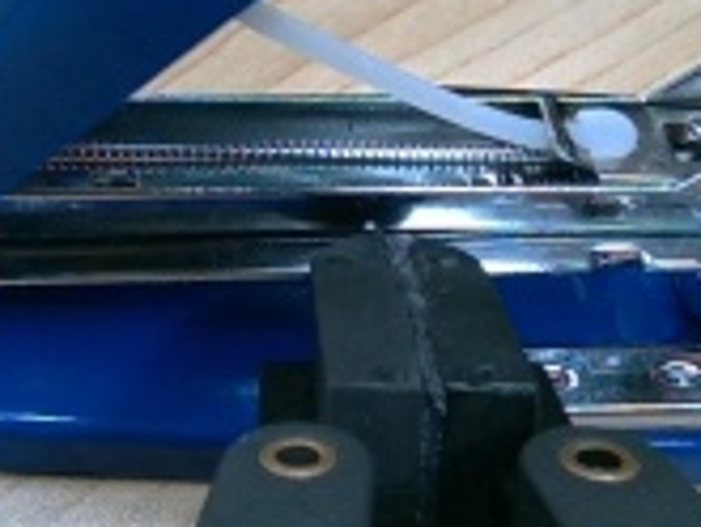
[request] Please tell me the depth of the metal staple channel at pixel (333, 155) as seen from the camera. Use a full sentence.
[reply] Along the camera's viewing axis, the metal staple channel at pixel (333, 155) is 0.103 m out.
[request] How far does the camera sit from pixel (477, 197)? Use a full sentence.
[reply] As far as I can tell, pixel (477, 197) is 0.105 m from the camera.
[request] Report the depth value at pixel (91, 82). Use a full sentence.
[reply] Pixel (91, 82) appears at a camera distance of 0.073 m.
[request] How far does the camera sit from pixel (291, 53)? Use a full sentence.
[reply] Along the camera's viewing axis, pixel (291, 53) is 0.162 m out.
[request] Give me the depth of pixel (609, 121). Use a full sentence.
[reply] Measured from the camera, pixel (609, 121) is 0.106 m away.
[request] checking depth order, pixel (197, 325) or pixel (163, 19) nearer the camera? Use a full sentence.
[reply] Comparing how far pixel (197, 325) and pixel (163, 19) are from the camera, the nearer is pixel (163, 19).
